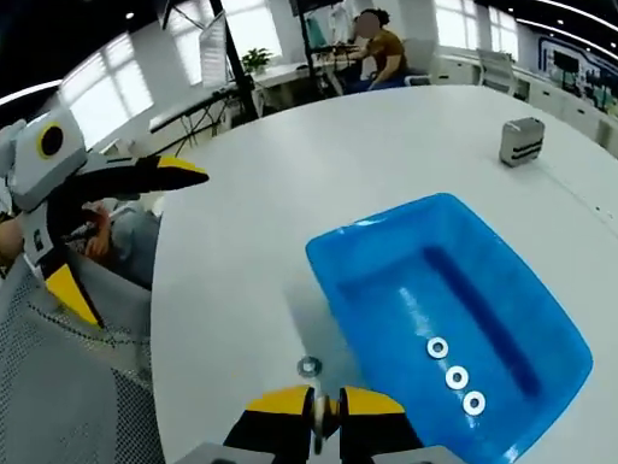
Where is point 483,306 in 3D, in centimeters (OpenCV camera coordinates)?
(12.7, 5.1, 14.7)

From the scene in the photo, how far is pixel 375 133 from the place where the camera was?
409mm

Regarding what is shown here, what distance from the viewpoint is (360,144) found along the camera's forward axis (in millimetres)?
383

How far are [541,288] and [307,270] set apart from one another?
0.587 ft

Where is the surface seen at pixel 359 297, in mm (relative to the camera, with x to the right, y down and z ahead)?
(37, 48, 181)

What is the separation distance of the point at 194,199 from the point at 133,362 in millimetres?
253

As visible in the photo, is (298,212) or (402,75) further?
(402,75)

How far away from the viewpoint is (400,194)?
269mm

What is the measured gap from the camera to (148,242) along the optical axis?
2.150ft

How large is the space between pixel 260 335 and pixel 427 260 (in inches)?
5.72

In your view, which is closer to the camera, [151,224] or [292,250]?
[292,250]

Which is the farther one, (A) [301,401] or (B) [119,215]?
(B) [119,215]

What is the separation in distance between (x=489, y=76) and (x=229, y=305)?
2972 millimetres

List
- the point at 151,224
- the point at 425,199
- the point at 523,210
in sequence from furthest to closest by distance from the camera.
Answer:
the point at 151,224 → the point at 523,210 → the point at 425,199

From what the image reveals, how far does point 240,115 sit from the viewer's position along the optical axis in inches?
76.96

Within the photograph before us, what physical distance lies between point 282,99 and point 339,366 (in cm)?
276.4

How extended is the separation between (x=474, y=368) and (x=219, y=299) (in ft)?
0.684

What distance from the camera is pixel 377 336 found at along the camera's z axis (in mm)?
156

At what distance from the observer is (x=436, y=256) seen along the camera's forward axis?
7.53 inches

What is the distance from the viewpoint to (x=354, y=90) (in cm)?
178.2

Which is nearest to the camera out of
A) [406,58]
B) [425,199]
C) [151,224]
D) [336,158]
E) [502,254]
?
[502,254]

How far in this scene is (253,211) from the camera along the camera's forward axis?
29.9cm

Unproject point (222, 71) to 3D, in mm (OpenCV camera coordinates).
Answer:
(-240, -446, 570)
